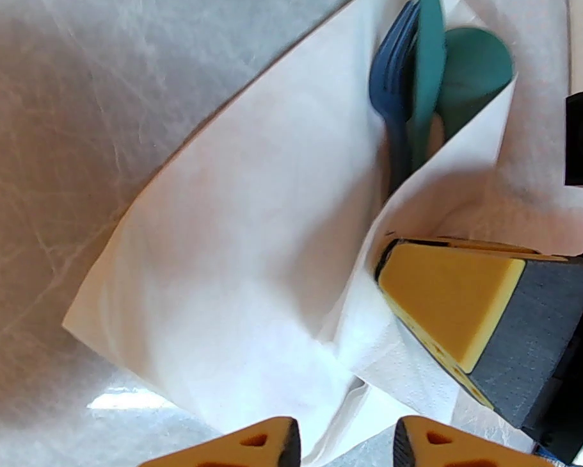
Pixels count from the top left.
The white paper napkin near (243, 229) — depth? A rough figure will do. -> The depth is 13 cm.
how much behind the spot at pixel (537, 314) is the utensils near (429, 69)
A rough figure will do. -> By about 4 cm.
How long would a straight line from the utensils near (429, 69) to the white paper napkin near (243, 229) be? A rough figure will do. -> I get 9 cm.
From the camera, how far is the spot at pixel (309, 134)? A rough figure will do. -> It's 14 cm away.
